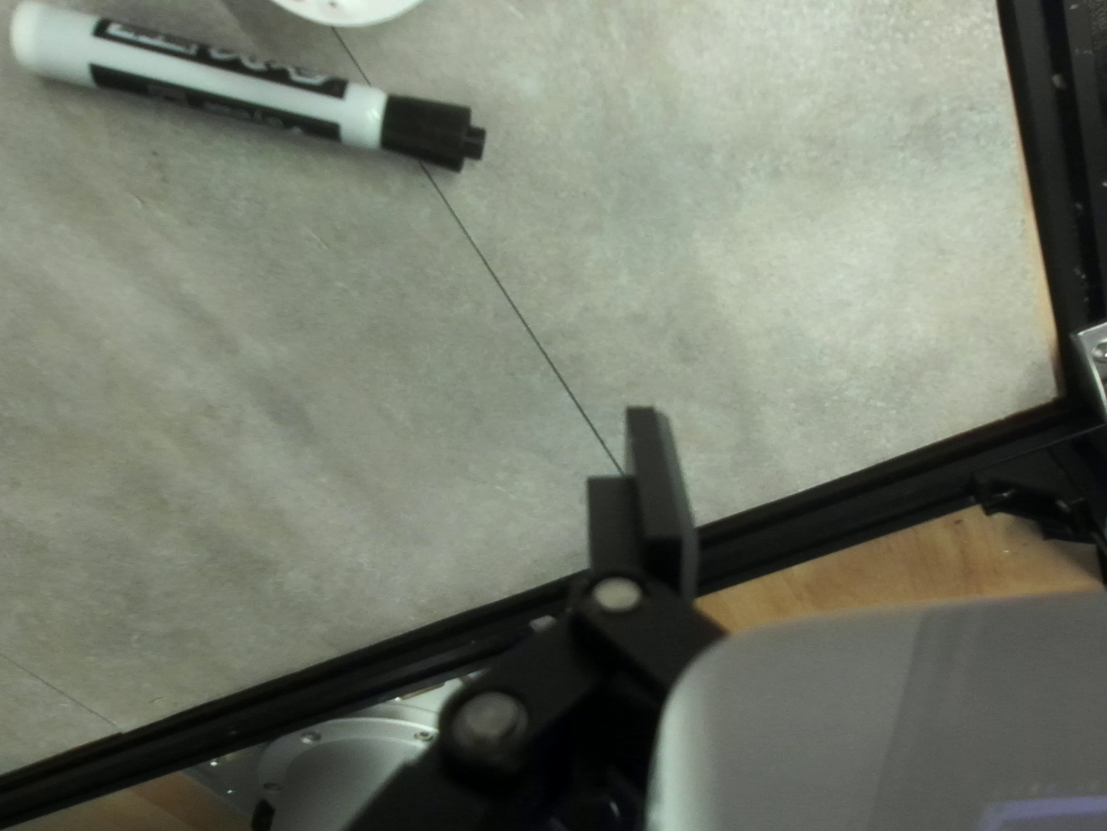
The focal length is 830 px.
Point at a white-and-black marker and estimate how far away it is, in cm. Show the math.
Location: (76, 47)
Edges: (239, 119), (254, 57)
Apparent size = √((254 − 239)² + (119 − 57)²) = 64 px
Physical size ≈ 1.5 cm
Depth = focal length × physical size / apparent size = 830 × 1.5 / 64 = 19.5 cm
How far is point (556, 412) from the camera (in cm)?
29.2
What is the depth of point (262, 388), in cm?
27.9
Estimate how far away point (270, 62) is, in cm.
21.0
